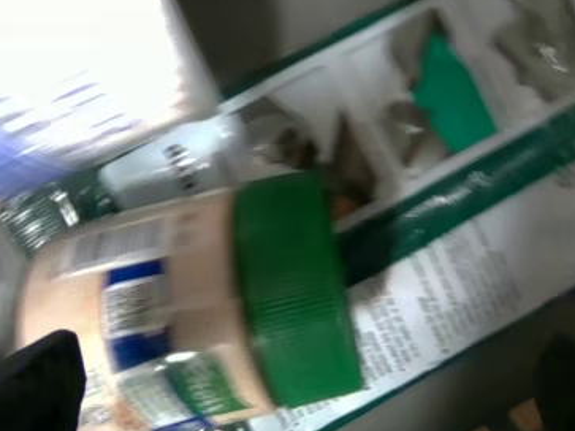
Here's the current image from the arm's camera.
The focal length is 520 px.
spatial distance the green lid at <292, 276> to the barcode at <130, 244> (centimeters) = 4.3
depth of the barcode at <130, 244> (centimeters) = 13.3
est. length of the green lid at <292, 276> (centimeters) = 5.8
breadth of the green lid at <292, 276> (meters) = 0.025
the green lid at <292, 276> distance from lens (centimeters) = 12.5
